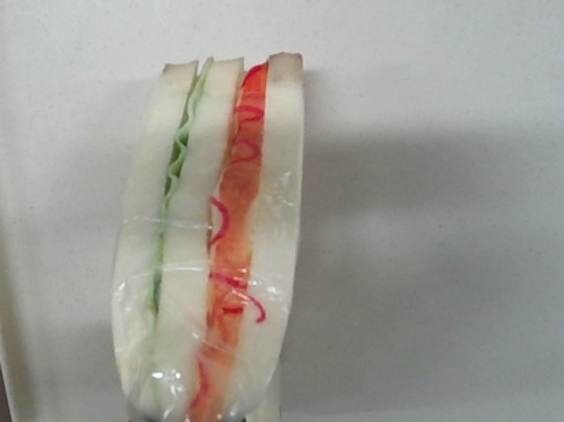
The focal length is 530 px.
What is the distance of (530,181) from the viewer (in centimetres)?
21.9

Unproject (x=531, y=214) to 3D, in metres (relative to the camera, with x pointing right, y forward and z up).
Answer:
(0.100, 0.223, -0.002)

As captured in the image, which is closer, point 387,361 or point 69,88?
point 69,88

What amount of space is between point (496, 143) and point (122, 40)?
14.8 centimetres

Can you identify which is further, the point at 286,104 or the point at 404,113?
the point at 404,113

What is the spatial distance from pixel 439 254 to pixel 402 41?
8.6 cm

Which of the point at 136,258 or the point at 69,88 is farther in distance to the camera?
the point at 69,88

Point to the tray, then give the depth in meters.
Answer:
(482, 169), 0.217 meters

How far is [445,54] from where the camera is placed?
205 mm

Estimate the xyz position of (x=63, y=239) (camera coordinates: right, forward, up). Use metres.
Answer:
(-0.091, 0.215, -0.012)

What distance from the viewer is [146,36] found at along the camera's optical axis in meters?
0.197

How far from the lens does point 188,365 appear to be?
12.0 centimetres

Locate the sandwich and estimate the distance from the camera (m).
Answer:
[212, 251], 0.132 m

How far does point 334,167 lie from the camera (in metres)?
0.213

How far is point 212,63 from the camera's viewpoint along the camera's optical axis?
0.571ft

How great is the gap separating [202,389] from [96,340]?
0.127 m

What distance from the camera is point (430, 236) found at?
0.223 m

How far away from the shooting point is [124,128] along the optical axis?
0.672 feet

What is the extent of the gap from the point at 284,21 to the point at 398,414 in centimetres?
17.7
